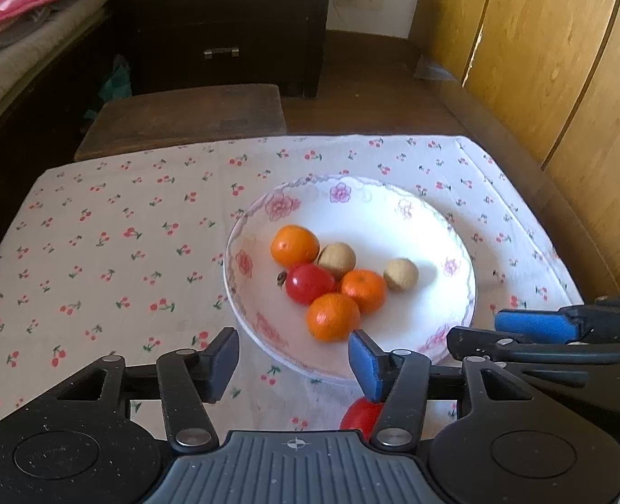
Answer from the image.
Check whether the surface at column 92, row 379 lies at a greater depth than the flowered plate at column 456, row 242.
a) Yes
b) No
b) No
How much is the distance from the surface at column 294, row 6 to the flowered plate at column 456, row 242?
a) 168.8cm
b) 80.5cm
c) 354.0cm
b) 80.5cm
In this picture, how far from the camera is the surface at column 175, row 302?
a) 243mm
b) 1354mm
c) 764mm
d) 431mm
a) 243mm
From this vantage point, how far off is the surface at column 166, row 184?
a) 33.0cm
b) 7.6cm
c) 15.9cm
a) 33.0cm
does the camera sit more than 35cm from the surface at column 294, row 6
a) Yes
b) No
a) Yes
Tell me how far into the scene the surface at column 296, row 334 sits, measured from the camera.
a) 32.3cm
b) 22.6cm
b) 22.6cm
